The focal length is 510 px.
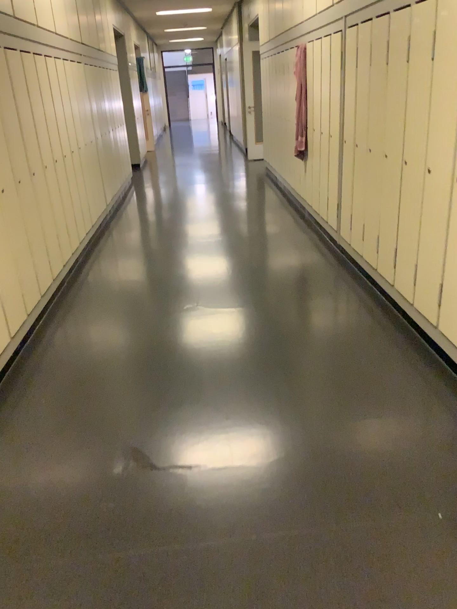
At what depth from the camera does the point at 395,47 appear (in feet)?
9.38

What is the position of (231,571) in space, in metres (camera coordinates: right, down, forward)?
(0.01, 0.89, 1.64)

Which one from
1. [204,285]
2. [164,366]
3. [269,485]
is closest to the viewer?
[269,485]

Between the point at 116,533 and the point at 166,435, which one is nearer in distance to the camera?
the point at 116,533

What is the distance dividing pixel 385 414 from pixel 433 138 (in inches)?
53.8

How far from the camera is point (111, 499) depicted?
1.96m

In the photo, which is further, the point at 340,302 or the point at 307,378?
the point at 340,302

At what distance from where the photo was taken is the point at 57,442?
2309 mm

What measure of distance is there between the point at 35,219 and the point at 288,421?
2.22 m

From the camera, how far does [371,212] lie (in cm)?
353

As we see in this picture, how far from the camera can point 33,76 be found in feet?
12.1

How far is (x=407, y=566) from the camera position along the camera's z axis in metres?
1.61

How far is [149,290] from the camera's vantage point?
3.94 metres

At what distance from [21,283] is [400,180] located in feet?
7.73

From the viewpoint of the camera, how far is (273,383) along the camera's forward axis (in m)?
2.64

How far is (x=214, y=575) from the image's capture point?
163cm

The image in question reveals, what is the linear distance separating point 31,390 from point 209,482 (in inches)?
49.2

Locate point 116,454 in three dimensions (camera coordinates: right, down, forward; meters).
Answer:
(-0.48, 0.68, 2.21)

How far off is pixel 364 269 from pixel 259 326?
1149mm

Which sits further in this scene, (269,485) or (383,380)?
(383,380)

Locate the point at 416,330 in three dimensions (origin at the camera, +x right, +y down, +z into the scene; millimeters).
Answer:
(1131, 197, 3031)

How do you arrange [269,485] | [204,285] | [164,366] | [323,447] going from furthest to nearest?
1. [204,285]
2. [164,366]
3. [323,447]
4. [269,485]

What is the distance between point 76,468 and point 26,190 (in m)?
1.96
